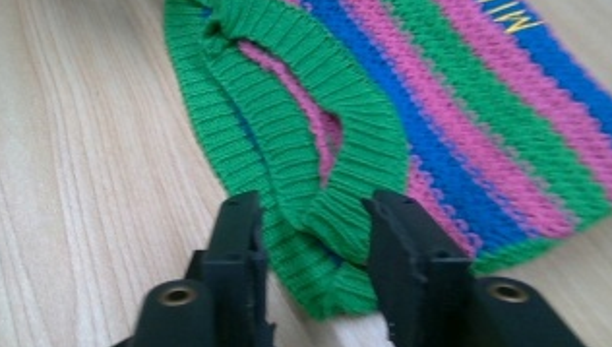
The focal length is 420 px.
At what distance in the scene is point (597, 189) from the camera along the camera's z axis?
5.81 inches

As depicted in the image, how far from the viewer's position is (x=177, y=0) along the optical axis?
181mm

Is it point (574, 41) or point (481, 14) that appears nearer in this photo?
point (481, 14)

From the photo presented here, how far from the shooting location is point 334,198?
4.75 inches

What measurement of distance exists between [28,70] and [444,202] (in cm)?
16.0

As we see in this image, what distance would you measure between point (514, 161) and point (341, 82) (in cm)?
6.7

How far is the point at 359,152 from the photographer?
0.436 ft

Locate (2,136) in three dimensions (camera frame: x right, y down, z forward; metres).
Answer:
(-0.107, -0.013, 0.142)

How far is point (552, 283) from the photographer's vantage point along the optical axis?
0.141 metres

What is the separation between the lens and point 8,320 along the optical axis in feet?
0.371

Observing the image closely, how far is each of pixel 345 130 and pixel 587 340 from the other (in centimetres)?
10.0

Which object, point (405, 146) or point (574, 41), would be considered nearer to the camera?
point (405, 146)

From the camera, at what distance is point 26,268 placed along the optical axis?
0.397 ft

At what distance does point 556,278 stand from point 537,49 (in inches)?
3.40

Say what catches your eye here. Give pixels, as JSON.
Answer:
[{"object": "band", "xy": [287, 99]}]

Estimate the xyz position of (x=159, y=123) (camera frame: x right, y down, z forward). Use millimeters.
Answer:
(-54, -19, 154)

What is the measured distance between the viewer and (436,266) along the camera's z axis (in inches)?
2.76

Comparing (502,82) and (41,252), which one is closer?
(41,252)
